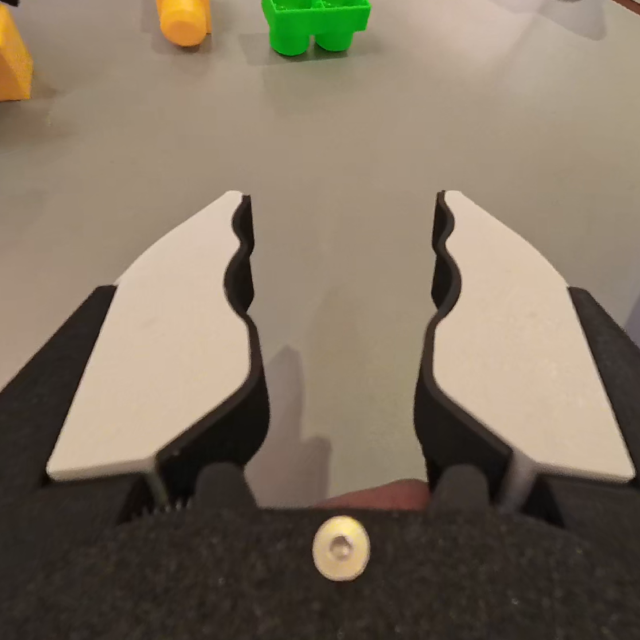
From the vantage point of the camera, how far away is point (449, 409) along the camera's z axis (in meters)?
0.07

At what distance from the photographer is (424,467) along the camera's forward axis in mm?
213

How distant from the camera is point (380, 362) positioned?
0.23 meters

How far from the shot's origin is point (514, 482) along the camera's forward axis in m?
0.07

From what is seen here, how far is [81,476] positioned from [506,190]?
27.2 centimetres

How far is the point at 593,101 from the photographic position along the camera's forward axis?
31.1cm

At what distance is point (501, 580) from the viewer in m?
0.05

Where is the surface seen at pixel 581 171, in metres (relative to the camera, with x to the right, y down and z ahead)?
(0.176, -0.101, 0.285)

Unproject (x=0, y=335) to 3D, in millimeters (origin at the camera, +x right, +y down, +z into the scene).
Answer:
(-134, 3, 209)

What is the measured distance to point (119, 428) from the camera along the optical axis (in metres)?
0.07

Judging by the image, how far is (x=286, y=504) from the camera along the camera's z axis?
203 mm

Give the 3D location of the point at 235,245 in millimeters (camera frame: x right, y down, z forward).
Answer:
(-18, -17, 101)

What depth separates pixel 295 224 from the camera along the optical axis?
0.24 m
